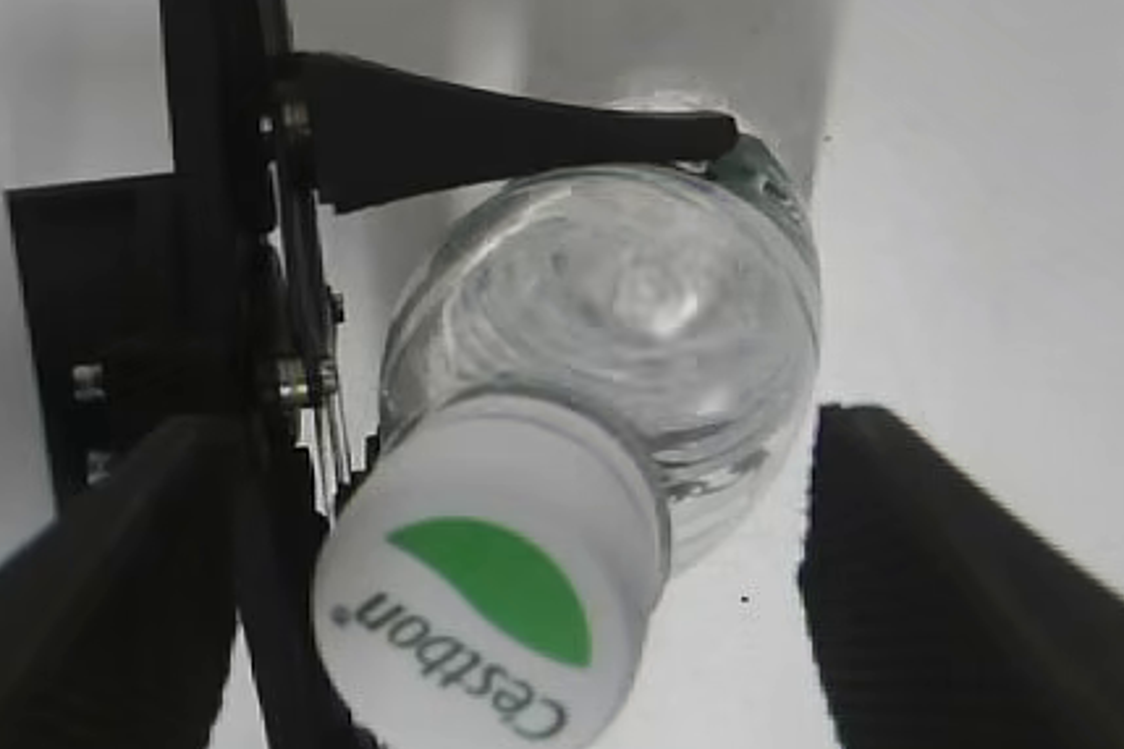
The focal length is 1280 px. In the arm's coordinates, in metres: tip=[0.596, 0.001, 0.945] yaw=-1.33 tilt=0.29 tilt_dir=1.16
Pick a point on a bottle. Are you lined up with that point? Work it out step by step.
Bottle: pixel (601, 357)
Spot straight below the gripper: (523, 507)
Offset right in the image ≈ -0.001 m
Offset up in the image ≈ -0.003 m
Image right, in the arm's axes = (cos(yaw), sin(yaw)) = (cos(-1.33), sin(-1.33)) = (0.238, -0.971)
Image up, in the arm's axes = (-sin(yaw), cos(yaw)) = (0.971, 0.238)
Move = offset right × image right + offset up × image up = -0.001 × (0.238, -0.971) + (-0.003) × (0.971, 0.238) = (-0.003, 0.000) m
New position = tip + move = (0.596, 0.001) + (-0.003, 0.000) = (0.593, 0.001) m
Length of the move = √((-0.003)² + 0.000²) = 0.003 m
Lined up (within 0.02 m)? 0.003 < 0.02, so yes
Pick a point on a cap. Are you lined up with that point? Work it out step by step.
Cap: pixel (491, 572)
Spot straight below the gripper: (523, 507)
Offset right in the image ≈ -0.001 m
Offset up in the image ≈ -0.003 m
Image right, in the arm's axes = (cos(yaw), sin(yaw)) = (cos(-1.33), sin(-1.33)) = (0.238, -0.971)
Image up, in the arm's axes = (-sin(yaw), cos(yaw)) = (0.971, 0.238)
Move = offset right × image right + offset up × image up = -0.001 × (0.238, -0.971) + (-0.003) × (0.971, 0.238) = (-0.003, 0.000) m
New position = tip + move = (0.596, 0.001) + (-0.003, 0.000) = (0.593, 0.001) m
Length of the move = √((-0.003)² + 0.000²) = 0.003 m
Lined up (within 0.02 m)? 0.003 < 0.02, so yes
